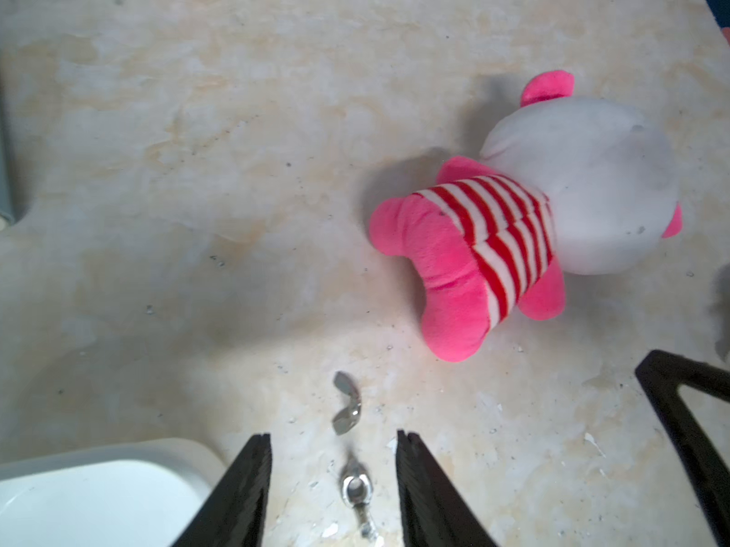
Input: Give the depth of the point at 582,322 relative to the camera. (Unit: millimeters)
Output: 252 mm.
Input: Find the real distance, not the image one, between the white box at 57,497 and the table at 152,236. (Unit: millimeters)
Output: 152 mm.
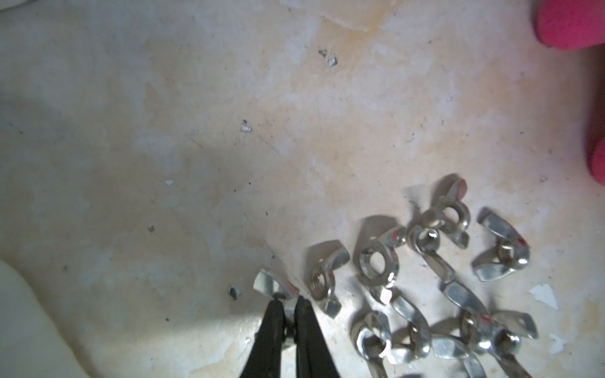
Input: Give the depth of the point at 221,181 relative to the camera. (Unit: millimeters)
Output: 107 mm.
Input: Find the real distance, not the image one, between the silver wing nut at 275,285 and the point at 373,85. (Unit: millimeters)
Output: 107 mm.
